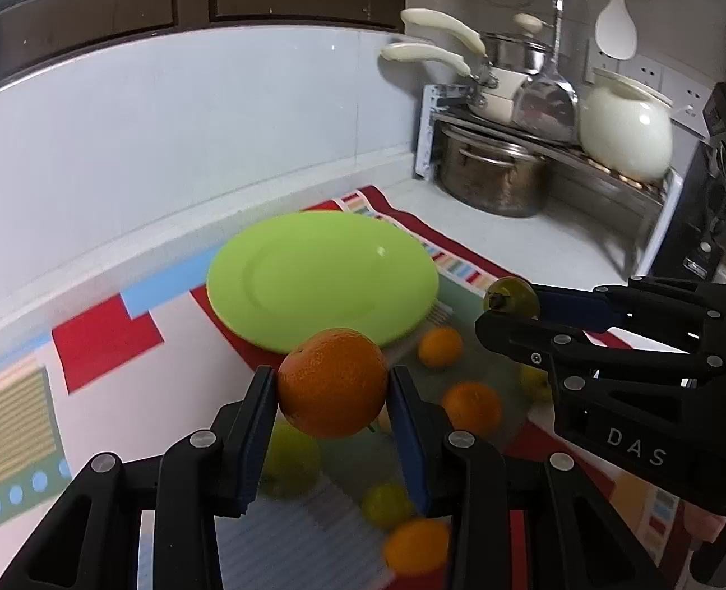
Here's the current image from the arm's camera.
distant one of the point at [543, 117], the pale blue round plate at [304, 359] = Can't see any pale blue round plate
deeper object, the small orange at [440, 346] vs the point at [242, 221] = point at [242, 221]
